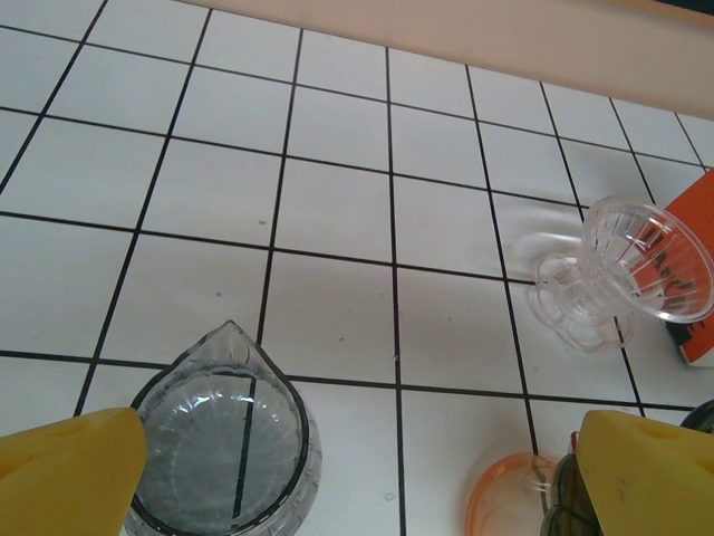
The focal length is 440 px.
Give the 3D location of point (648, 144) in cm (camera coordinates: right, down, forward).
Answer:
(35.8, -15.3, 53.3)

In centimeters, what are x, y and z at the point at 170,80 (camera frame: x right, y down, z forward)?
(-17.4, -17.8, 41.2)

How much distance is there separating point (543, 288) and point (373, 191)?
0.17 meters

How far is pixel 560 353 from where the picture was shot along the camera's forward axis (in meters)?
0.35

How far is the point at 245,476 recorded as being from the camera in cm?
26.2

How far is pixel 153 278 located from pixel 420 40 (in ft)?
1.32

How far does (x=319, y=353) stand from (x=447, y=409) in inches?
3.88

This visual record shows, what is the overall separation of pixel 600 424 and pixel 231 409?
237 millimetres

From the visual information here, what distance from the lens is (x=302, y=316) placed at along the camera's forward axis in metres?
0.32

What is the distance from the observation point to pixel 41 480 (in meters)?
0.07

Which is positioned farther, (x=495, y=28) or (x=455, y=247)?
(x=495, y=28)

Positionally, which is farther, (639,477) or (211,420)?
(211,420)

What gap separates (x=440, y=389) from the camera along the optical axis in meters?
0.32

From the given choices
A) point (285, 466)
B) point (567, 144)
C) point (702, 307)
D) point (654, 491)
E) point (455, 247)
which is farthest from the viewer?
point (567, 144)

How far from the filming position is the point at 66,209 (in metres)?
0.32

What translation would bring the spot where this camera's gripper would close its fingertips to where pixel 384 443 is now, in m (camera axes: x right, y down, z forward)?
(0.018, 0.080, 0.195)

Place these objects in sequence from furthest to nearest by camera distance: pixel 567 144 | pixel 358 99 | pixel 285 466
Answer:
pixel 567 144, pixel 358 99, pixel 285 466

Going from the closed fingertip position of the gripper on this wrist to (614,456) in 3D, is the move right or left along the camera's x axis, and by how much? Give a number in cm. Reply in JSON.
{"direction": "right", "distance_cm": 4.7}

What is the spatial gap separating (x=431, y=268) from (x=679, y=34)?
432 mm

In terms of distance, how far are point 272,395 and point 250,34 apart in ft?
1.27

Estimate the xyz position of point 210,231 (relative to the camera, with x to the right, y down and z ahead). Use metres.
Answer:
(-0.112, -0.030, 0.340)

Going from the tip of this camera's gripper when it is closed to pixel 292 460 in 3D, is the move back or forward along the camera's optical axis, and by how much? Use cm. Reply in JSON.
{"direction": "forward", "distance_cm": 17.7}

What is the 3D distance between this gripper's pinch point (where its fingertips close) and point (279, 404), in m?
0.21

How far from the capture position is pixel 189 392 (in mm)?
270

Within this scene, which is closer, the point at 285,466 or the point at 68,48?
the point at 285,466

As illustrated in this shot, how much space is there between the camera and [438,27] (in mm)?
497

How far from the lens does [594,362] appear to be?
35.7 centimetres
